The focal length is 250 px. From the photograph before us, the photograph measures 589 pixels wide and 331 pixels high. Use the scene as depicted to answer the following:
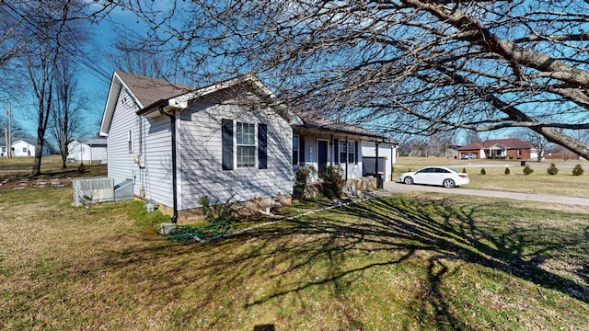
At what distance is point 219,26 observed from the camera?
281cm

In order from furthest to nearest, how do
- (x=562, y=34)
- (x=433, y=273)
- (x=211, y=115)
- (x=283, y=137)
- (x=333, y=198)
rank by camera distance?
1. (x=333, y=198)
2. (x=283, y=137)
3. (x=211, y=115)
4. (x=433, y=273)
5. (x=562, y=34)

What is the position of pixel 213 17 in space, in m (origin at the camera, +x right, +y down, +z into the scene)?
(-0.81, -1.48, 2.52)

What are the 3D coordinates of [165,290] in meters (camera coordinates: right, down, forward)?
(-1.90, 1.83, 3.71)

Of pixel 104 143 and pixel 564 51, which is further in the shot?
pixel 104 143

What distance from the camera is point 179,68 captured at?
329 centimetres

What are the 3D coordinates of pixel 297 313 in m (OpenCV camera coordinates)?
(0.04, 1.84, 3.14)

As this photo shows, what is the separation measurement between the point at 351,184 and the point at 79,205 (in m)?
11.9

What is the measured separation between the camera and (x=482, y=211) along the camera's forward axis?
9.25 meters

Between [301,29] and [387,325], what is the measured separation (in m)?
3.56

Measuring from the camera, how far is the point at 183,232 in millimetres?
6223

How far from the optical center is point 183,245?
215 inches

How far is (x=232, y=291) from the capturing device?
3619 millimetres

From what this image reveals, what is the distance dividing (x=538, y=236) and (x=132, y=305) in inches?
342

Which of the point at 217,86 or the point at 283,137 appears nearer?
the point at 217,86

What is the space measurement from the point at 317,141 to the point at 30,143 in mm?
79783

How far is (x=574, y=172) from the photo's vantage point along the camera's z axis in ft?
80.1

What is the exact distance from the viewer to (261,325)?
2.93 meters

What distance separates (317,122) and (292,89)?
2.86 feet

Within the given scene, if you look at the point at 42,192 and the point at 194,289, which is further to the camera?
the point at 42,192

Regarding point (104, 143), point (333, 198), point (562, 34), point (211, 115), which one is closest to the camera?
point (562, 34)

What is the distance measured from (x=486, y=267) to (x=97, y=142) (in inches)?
1948

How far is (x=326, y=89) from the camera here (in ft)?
10.3
